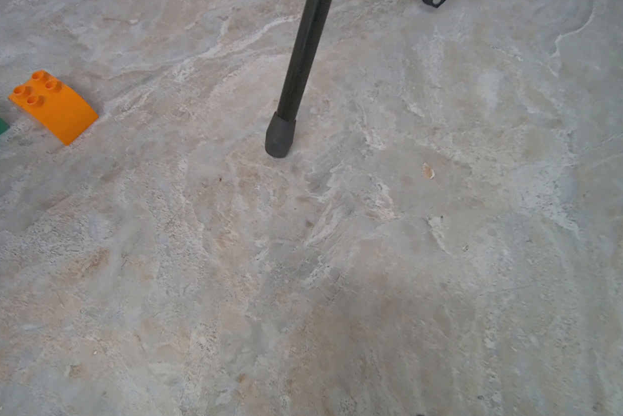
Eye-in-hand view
Question: From end to end, how long is the rounded-top orange plastic brick, in millimeters?
Answer: 55

Question: I'm curious how wide the rounded-top orange plastic brick is. Measure in millimeters.
Answer: 31

Question: how far away is the rounded-top orange plastic brick from the camera in this shot
Measure in millimeters.
Answer: 243

